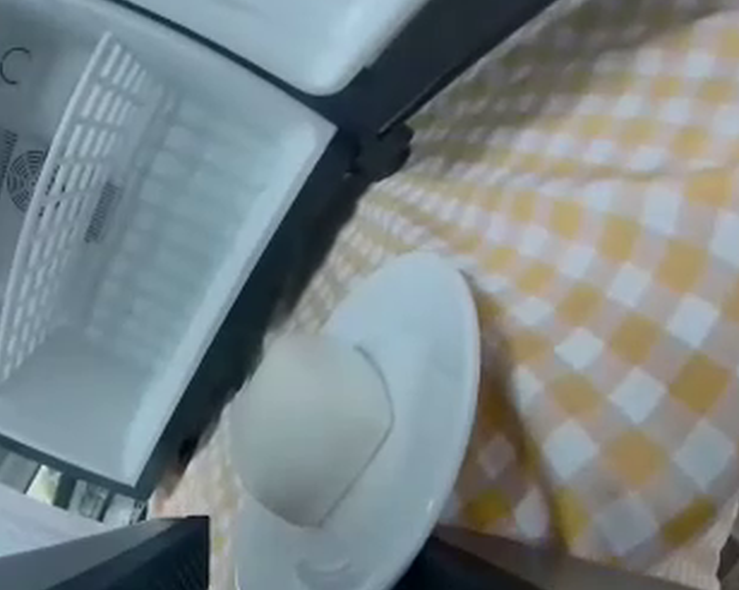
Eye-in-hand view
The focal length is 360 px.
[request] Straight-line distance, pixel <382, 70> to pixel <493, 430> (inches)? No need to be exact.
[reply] 7 in
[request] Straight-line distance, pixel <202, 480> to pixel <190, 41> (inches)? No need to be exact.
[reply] 13 in
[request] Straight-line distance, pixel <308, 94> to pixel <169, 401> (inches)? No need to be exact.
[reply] 10 in
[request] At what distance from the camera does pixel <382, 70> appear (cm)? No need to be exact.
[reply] 17 cm
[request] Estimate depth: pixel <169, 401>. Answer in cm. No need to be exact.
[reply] 27 cm
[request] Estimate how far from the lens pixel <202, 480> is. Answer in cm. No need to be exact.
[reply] 26 cm
